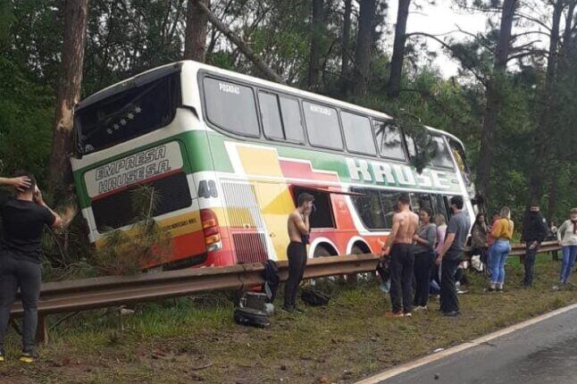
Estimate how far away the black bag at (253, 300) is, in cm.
813.3
